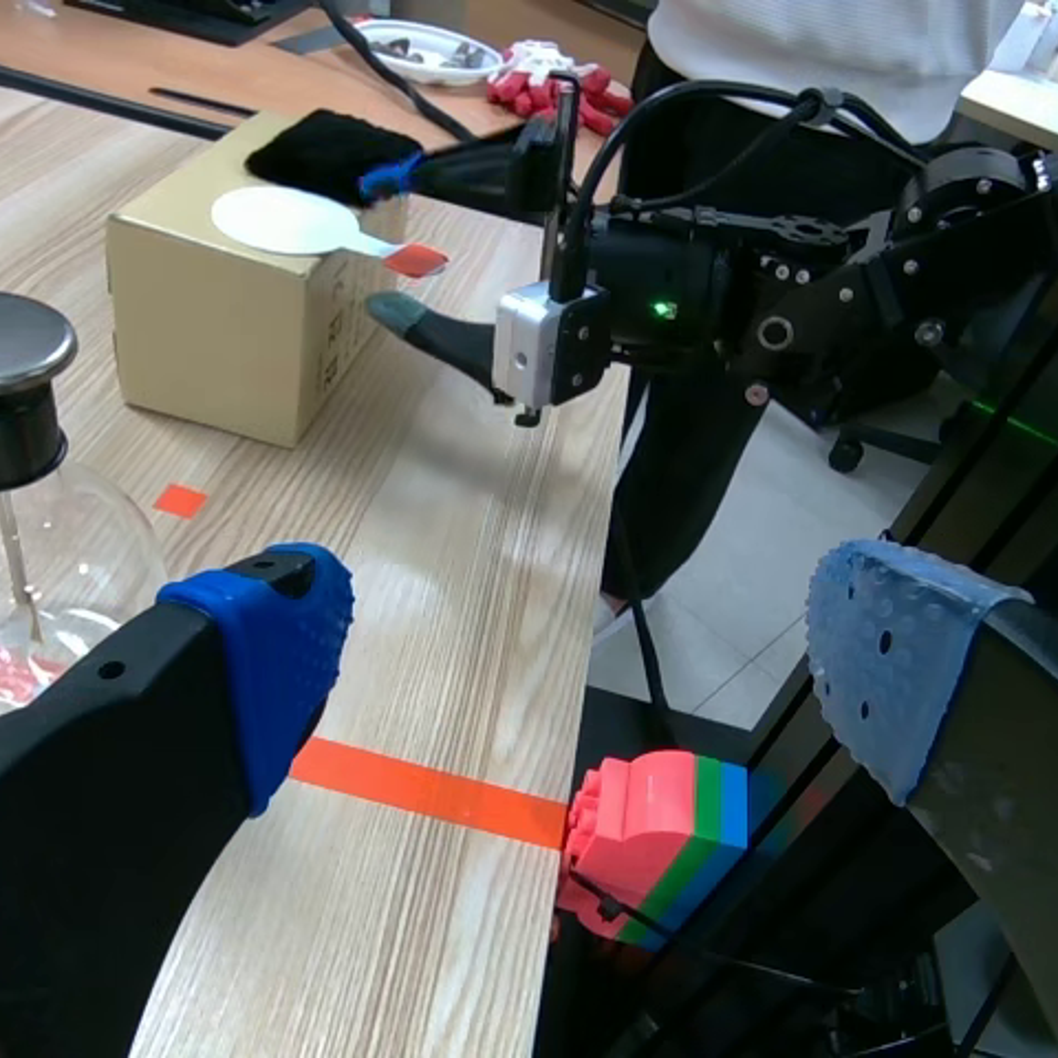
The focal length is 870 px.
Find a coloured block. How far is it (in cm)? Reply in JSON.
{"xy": [660, 847], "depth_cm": 29.3}
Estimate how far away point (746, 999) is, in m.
0.33
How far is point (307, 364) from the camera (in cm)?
43.4
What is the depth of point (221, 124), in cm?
73.8
